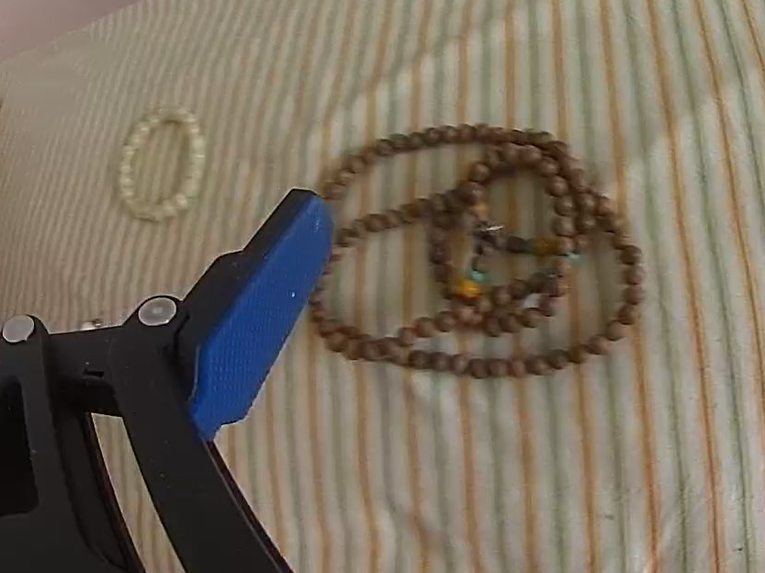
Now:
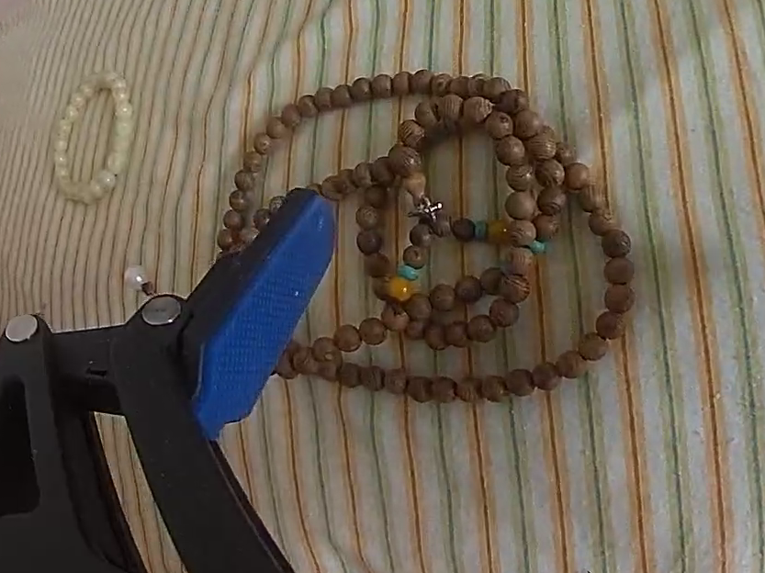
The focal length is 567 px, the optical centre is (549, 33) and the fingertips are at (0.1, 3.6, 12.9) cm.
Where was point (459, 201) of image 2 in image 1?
[511, 223]
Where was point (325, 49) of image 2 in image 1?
[395, 102]
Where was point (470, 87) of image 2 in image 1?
[522, 138]
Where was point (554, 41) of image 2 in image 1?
[583, 104]
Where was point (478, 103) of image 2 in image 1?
[530, 149]
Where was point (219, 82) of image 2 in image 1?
[296, 124]
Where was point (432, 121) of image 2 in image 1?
[495, 163]
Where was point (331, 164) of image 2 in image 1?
[405, 195]
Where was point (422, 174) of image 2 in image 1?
[485, 202]
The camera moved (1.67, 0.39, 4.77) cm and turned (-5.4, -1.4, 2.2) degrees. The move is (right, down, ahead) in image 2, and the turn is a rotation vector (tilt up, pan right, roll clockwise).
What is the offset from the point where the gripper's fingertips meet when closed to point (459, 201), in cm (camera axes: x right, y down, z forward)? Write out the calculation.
In image 1: (511, 223)
Lens distortion: small
Corrected for the turn = (511, 223) rotated by (5.4, 1.4, -2.2) degrees = (532, 166)
Shift in x = 532 − 459 = 73 px
Pixels from centre = 532 − 549 = -17 px
Depth = (focal length × move right − pixels from centre × move ahead) / shift = (567 × 1.67 − (-17) × 4.77) / 73 = (946.89 − (-81.09)) / 73 = 1027.98 / 73 = 14.1 cm
Right of the camera = (x − centre x) × depth / focal length = (459 − 549) × 14.1 / 567 = -2.2 cm
Down from the camera = (y − centre y) × depth / focal length = (201 − 33) × 14.1 / 567 = 4.2 cm
From the fingertips = (right, down, depth) − fingertips = (-2.2, 4.2, 14.1) − (0.1, 3.6, 12.9) = (-2.3, 0.6, 1.2) cm
Between the fingers? maybe
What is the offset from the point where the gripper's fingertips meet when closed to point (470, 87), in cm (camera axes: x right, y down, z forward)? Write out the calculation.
In image 1: (522, 138)
Lens distortion: small
Corrected for the turn = (522, 138) rotated by (5.4, 1.4, -2.2) degrees = (539, 84)
Shift in x = 539 − 470 = 69 px
Pixels from centre = 539 − 549 = -10 px
Depth = (focal length × move right − pixels from centre × move ahead) / shift = (567 × 1.67 − (-10) × 4.77) / 69 = (946.89 − (-47.7)) / 69 = 994.59 / 69 = 14.4 cm
Right of the camera = (x − centre x) × depth / focal length = (470 − 549) × 14.4 / 567 = -2.0 cm
Down from the camera = (y − centre y) × depth / focal length = (87 − 33) × 14.4 / 567 = 1.4 cm
From the fingertips = (right, down, depth) − fingertips = (-2.0, 1.4, 14.4) − (0.1, 3.6, 12.9) = (-2.1, -2.2, 1.5) cm
Between the fingers? no
